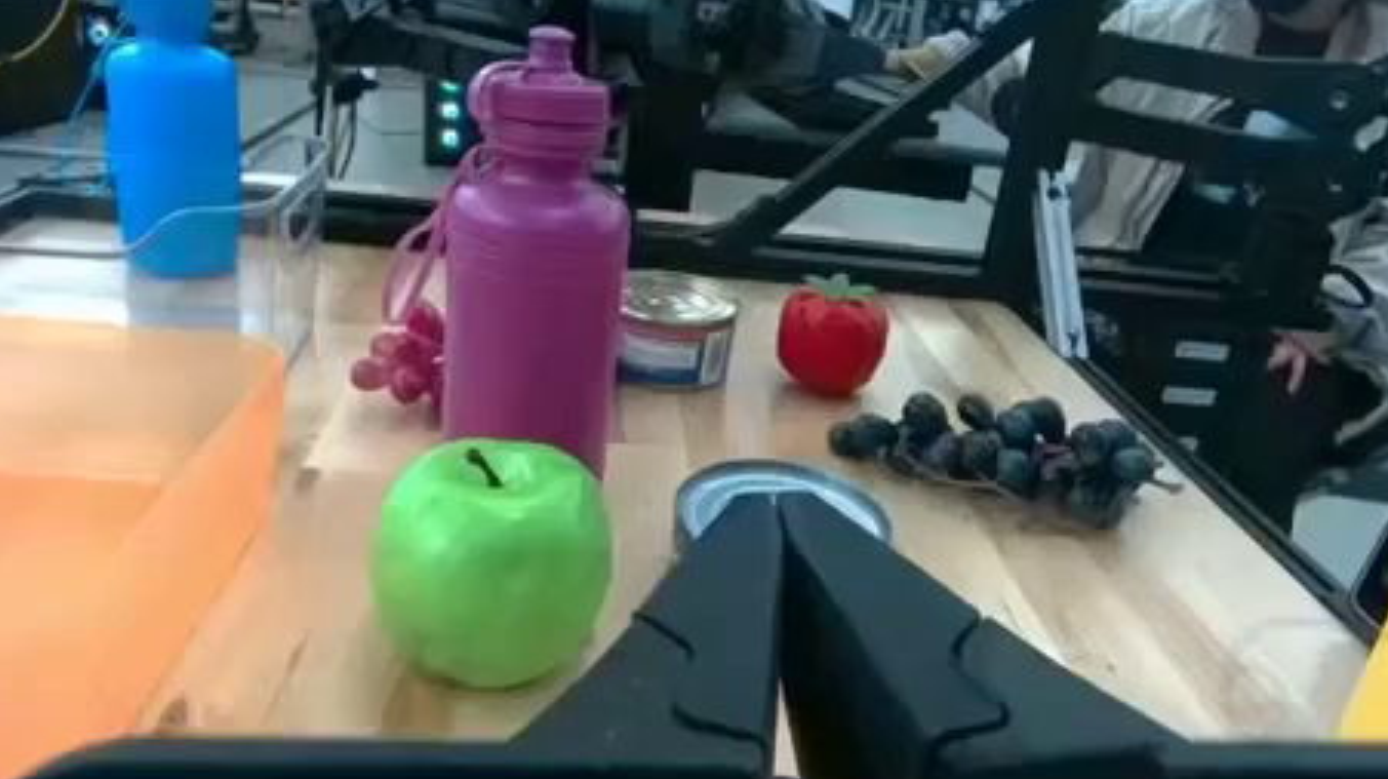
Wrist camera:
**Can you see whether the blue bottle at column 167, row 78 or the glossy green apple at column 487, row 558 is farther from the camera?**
It's the blue bottle.

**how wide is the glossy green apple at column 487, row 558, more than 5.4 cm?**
yes

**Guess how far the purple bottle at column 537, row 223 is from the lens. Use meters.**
Roughly 0.383 m.

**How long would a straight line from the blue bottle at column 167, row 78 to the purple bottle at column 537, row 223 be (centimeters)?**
Looks like 24.6 cm.

